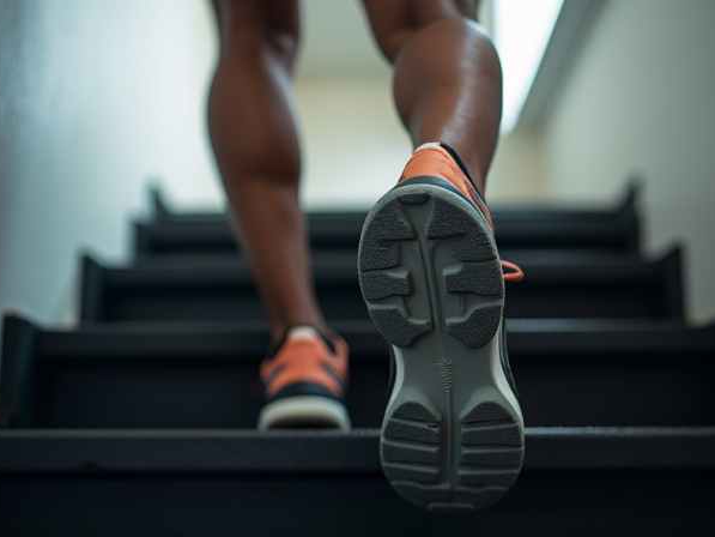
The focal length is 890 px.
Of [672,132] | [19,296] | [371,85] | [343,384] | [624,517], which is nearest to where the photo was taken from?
[624,517]

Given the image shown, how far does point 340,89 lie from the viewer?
13.7ft

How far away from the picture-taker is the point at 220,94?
3.74 ft

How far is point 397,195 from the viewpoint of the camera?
2.22 feet

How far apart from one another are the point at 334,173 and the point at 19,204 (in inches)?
109

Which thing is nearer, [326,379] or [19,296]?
[326,379]

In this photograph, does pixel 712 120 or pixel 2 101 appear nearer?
pixel 2 101

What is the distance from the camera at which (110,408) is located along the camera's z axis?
1197mm

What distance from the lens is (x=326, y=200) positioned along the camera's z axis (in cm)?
396

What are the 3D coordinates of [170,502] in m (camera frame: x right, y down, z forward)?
(-0.19, 0.24, 0.91)

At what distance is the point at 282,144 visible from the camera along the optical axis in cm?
113

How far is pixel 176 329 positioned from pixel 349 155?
9.34 ft

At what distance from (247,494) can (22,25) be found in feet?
2.55

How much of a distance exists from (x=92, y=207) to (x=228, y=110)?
2.11 feet

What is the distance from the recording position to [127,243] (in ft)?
6.52

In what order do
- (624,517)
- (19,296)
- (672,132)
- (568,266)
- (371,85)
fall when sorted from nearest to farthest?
(624,517) < (19,296) < (568,266) < (672,132) < (371,85)

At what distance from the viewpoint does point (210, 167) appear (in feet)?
12.3

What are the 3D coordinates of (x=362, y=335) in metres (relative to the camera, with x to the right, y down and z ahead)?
(0.01, 0.09, 1.18)

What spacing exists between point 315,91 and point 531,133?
1028mm

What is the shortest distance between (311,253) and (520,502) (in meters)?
1.05

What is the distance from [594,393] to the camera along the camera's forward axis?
46.2 inches

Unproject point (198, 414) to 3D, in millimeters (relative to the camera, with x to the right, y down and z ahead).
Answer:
(-214, 195, 1194)

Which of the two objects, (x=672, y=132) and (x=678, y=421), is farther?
(x=672, y=132)
